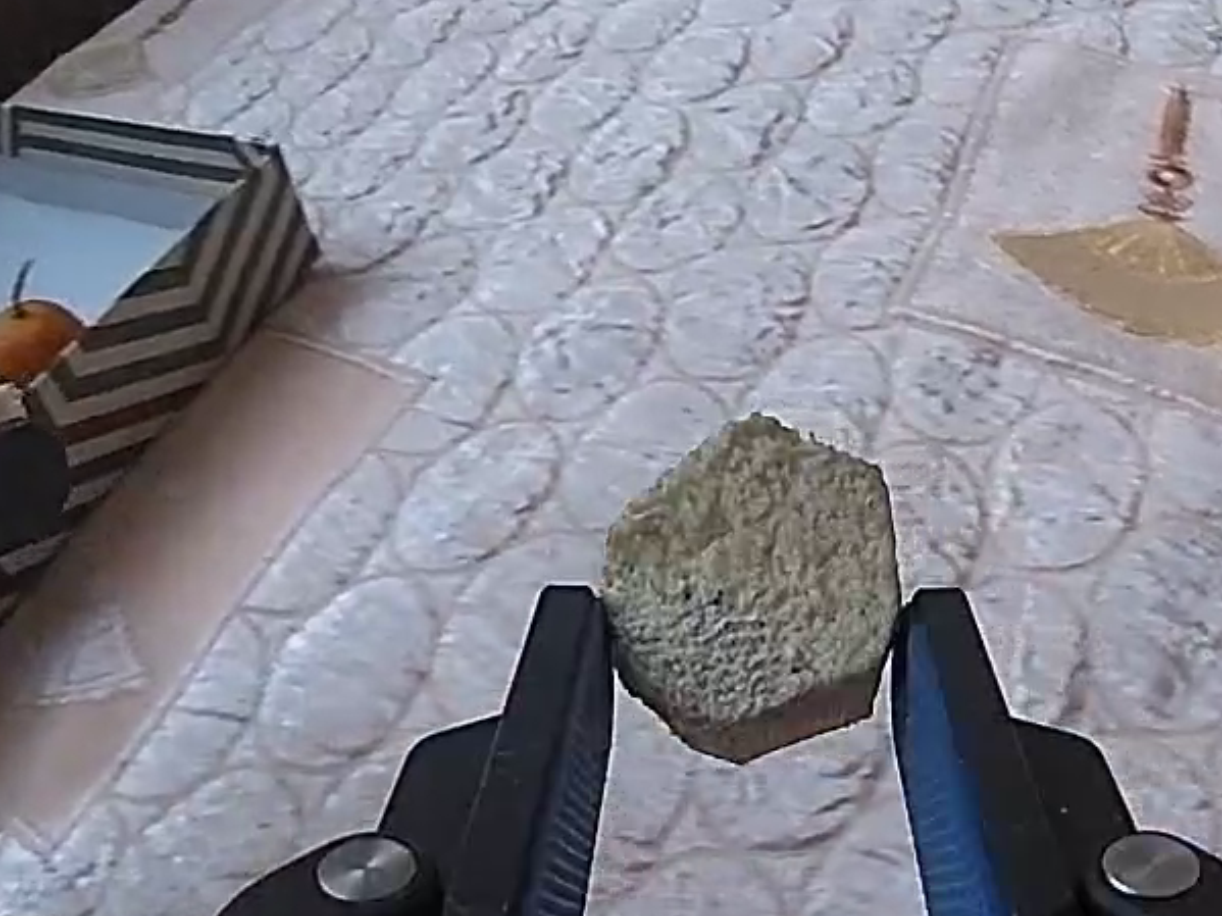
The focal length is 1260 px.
- Please report the distance between the lens and the hexagonal chunk near 757,570.
A. 70 mm
B. 42 mm
C. 116 mm
D. 194 mm
- C
- In the real world, how wide is the hexagonal chunk near 757,570?
A. 57 mm
B. 27 mm
C. 6 mm
D. 13 mm
- B
